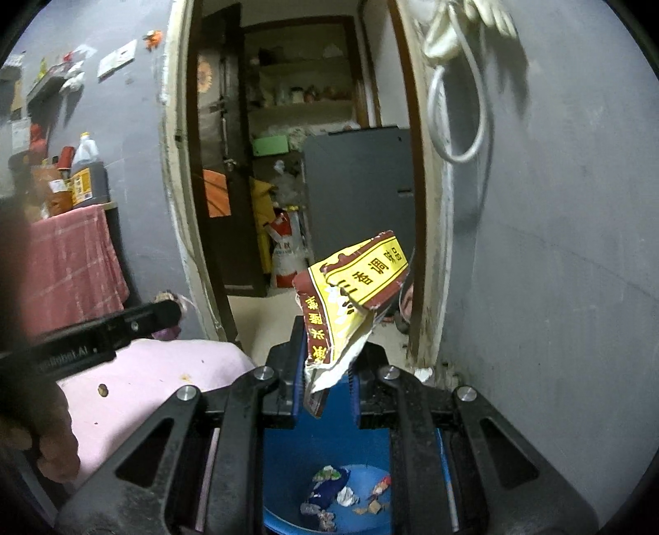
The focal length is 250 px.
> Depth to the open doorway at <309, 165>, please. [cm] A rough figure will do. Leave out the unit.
92
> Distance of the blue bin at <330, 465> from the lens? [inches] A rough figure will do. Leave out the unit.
16
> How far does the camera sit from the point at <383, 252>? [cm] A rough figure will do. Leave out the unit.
10
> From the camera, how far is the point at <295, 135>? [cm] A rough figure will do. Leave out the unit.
167
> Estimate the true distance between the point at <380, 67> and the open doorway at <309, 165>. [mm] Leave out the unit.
1022
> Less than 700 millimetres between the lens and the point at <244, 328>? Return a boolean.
false
